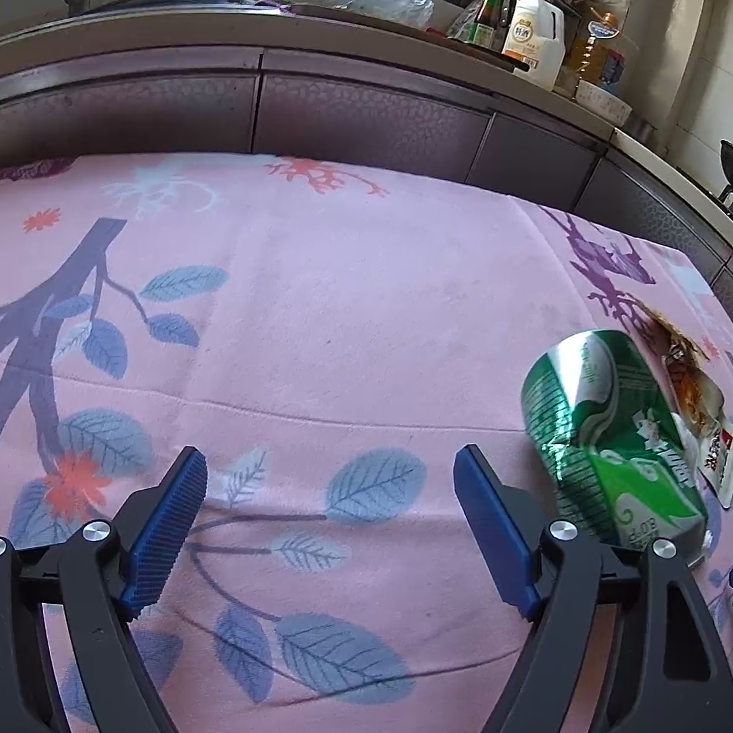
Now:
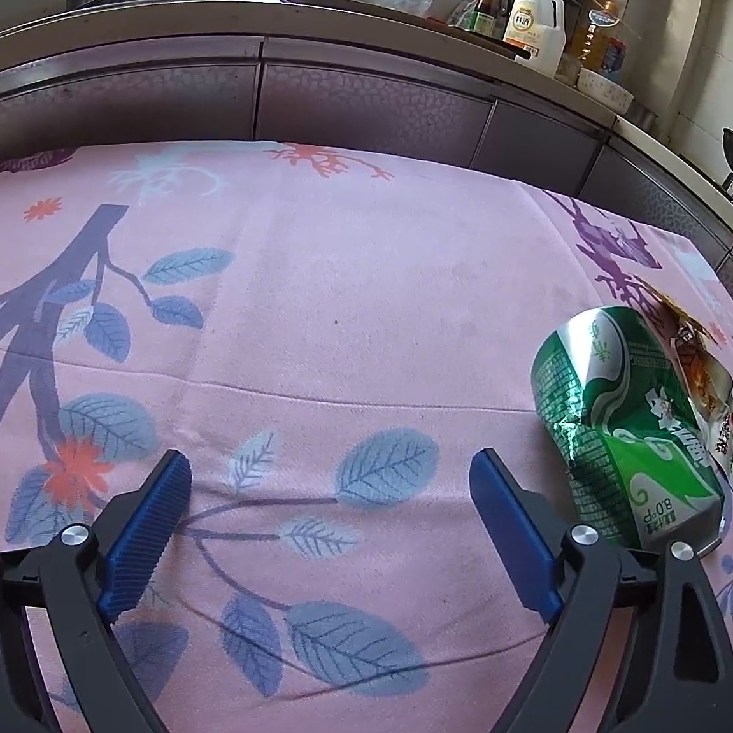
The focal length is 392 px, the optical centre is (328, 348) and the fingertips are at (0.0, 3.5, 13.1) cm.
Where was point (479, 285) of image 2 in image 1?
[469, 304]
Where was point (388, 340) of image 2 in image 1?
[378, 360]
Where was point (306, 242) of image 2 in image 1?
[299, 260]
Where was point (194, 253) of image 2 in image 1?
[190, 271]
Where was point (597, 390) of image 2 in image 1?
[586, 412]
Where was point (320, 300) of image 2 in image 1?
[311, 319]
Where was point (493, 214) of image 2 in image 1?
[486, 231]
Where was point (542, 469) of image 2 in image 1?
[530, 486]
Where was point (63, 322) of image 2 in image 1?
[62, 337]
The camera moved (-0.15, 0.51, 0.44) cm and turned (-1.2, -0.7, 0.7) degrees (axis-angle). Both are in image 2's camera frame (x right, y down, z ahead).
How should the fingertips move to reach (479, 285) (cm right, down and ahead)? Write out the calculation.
Same point in image 1: (469, 304)
Lens distortion: small
Corrected for the turn = (469, 304) rotated by (1.2, 0.7, -0.7) degrees = (474, 294)
Parallax in y = 294 − 285 = 9 px, too small to triangulate
Depth ≈ 21.1 cm
Right of the camera ≈ 8.7 cm
Down from the camera ≈ -3.6 cm
From the fingertips = (right, down, depth) − fingertips = (8.7, -3.6, 21.1) − (0.0, 3.5, 13.1) = (8.7, -7.1, 8.0) cm
Would closing now pinch that exact spot? no
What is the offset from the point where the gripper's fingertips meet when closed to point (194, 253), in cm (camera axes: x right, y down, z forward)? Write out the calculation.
Same point in image 1: (190, 271)
Lens distortion: too large to triangulate
Depth ≈ 19.1 cm
Right of the camera ≈ -7.0 cm
Down from the camera ≈ -4.9 cm
From the fingertips = (right, down, depth) − fingertips = (-7.0, -4.9, 19.1) − (0.0, 3.5, 13.1) = (-7.0, -8.4, 6.0) cm
Would closing now pinch that exact spot? no
